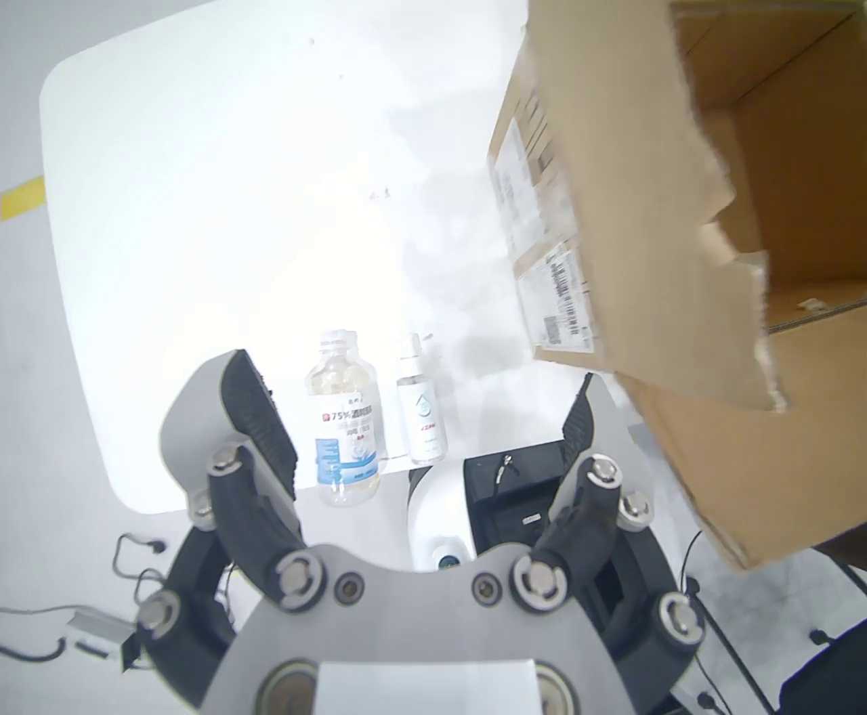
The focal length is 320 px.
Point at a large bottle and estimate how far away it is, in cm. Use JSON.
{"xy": [341, 386], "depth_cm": 32.4}
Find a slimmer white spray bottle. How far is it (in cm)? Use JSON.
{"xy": [423, 420], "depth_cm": 33.8}
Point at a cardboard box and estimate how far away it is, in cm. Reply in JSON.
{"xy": [679, 157], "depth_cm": 10.1}
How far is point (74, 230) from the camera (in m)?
0.362
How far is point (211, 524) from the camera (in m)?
0.078
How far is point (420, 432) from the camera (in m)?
0.339
